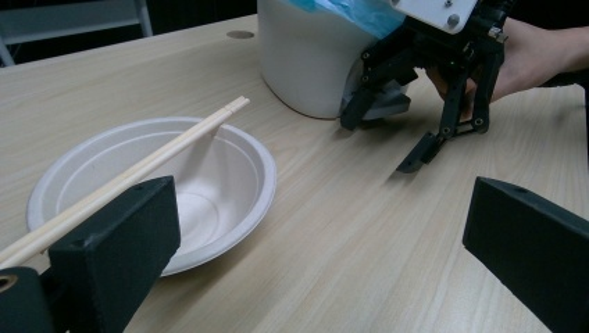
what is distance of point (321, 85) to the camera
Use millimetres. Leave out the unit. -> 313
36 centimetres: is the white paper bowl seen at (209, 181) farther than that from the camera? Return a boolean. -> false
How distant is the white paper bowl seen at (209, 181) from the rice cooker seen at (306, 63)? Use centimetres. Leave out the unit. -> 15.8
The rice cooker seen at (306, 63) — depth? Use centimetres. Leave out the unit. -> 30.5
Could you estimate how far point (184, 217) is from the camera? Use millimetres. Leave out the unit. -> 213
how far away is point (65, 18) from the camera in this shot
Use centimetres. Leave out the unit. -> 151.4
